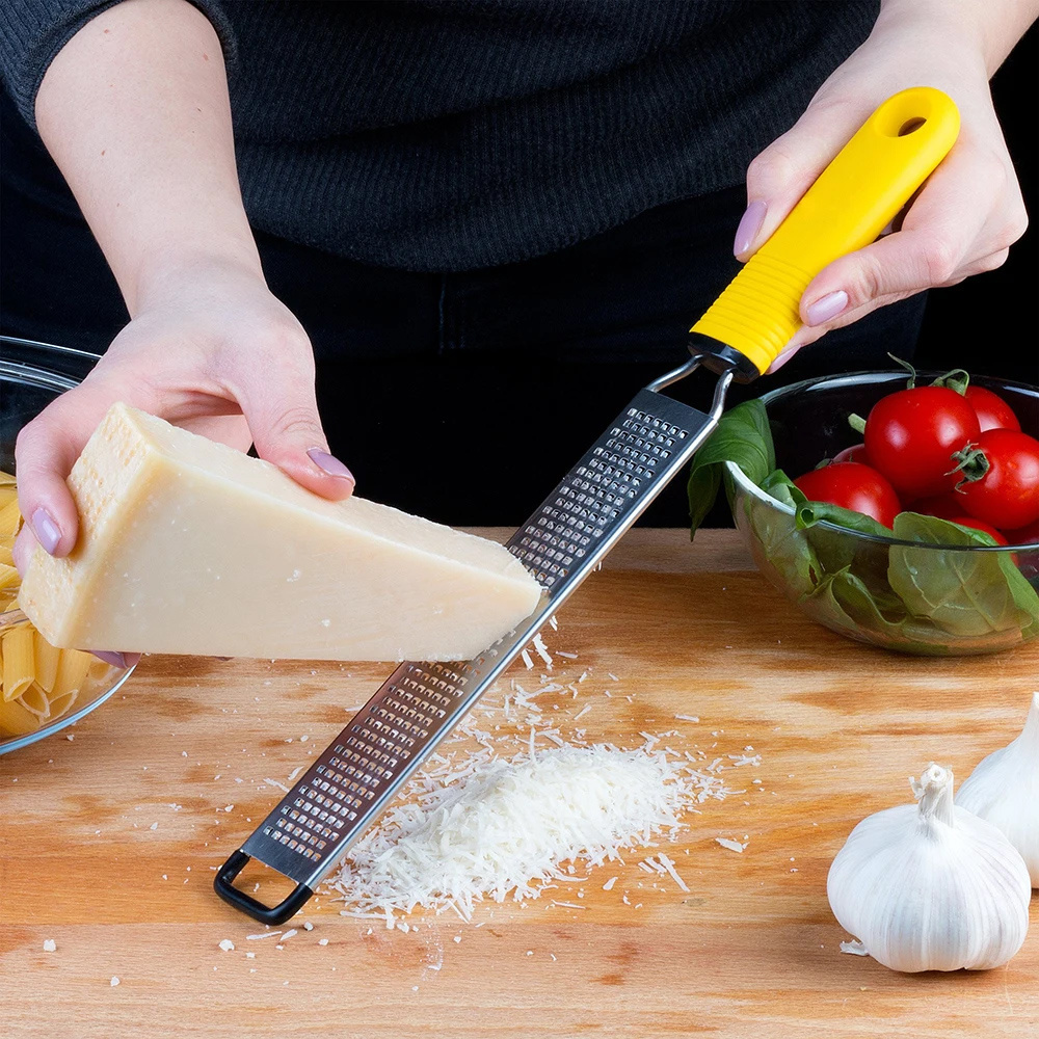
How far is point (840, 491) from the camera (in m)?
0.96
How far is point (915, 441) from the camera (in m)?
0.97
